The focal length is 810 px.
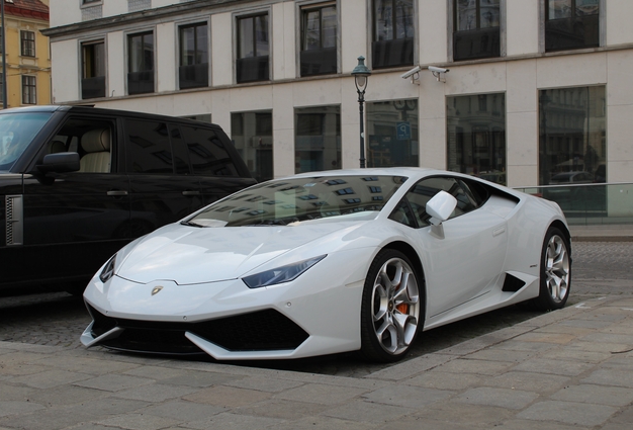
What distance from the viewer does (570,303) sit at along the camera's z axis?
6.96m

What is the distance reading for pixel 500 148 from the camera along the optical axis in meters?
24.1

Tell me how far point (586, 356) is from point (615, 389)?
2.37 ft

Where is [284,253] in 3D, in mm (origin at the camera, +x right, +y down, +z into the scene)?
(-178, 215, 4547)

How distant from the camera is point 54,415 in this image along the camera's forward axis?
3.44m

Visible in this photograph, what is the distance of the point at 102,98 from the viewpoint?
3263 cm

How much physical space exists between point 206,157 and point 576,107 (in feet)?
57.0

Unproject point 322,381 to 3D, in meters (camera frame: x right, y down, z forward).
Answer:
(0.03, 0.82, 3.97)

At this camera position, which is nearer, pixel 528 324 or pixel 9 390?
pixel 9 390

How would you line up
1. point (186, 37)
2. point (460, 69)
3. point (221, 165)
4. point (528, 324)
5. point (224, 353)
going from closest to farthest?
point (224, 353) → point (528, 324) → point (221, 165) → point (460, 69) → point (186, 37)

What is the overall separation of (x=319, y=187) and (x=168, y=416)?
8.41 feet

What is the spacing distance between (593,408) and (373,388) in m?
0.99

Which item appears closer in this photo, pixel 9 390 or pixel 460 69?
pixel 9 390

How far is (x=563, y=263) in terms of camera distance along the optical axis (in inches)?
261

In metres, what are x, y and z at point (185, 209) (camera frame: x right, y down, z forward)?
(-1.20, -0.05, 7.41)

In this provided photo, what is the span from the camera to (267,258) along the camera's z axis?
454 centimetres

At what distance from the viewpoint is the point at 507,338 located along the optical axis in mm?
5007

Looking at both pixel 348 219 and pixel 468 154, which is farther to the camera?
pixel 468 154

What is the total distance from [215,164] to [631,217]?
13.4 metres

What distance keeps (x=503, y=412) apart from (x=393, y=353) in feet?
4.32

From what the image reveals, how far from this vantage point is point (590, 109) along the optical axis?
2274 cm

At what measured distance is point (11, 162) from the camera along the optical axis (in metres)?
6.31

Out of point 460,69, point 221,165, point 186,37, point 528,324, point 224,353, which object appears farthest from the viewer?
point 186,37
